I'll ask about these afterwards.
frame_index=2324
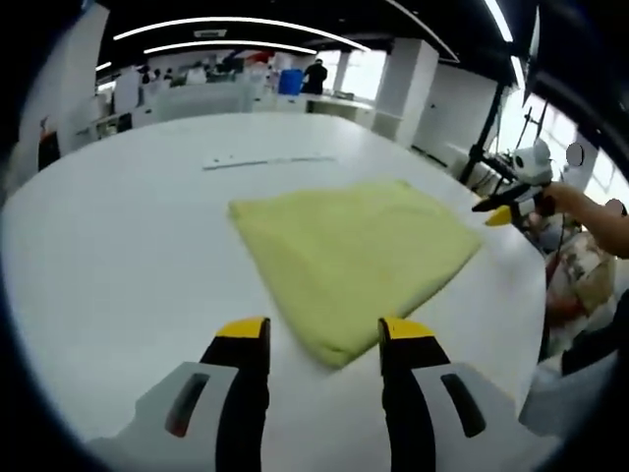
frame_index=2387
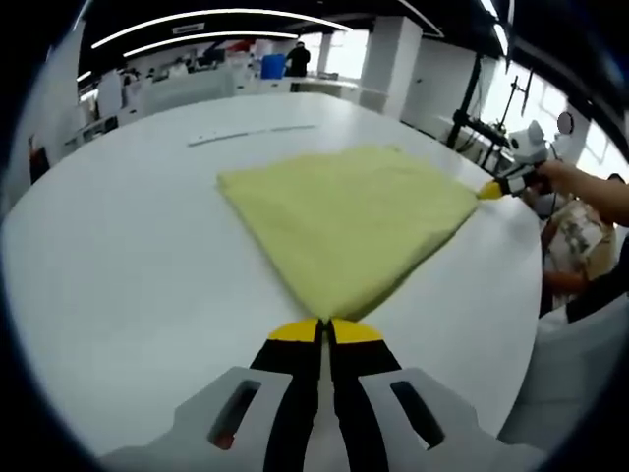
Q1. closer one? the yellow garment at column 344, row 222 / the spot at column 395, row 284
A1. The spot at column 395, row 284.

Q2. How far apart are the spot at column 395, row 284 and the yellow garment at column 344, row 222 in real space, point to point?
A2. 7.9 cm.

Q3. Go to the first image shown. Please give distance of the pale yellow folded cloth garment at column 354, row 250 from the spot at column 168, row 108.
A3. 111.2 cm.

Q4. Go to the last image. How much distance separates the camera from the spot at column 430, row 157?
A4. 43.4 cm.

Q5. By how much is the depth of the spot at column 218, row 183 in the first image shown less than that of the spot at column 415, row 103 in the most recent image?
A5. 341.2 cm.

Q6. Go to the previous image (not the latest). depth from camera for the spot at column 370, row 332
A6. 16.4 cm.

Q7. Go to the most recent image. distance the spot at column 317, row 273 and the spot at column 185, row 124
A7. 55.2 cm.

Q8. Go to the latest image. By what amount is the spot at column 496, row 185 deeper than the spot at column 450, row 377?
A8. 17.4 cm.

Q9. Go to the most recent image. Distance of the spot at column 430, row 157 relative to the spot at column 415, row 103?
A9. 461.9 cm.

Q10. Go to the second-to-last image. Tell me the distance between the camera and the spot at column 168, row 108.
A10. 67.9 cm.

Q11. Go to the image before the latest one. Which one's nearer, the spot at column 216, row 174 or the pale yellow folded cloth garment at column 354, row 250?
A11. The pale yellow folded cloth garment at column 354, row 250.

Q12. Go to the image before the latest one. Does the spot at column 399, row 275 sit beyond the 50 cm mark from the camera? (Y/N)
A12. N.

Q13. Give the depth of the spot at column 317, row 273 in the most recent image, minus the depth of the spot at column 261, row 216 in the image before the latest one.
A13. -9.5 cm.

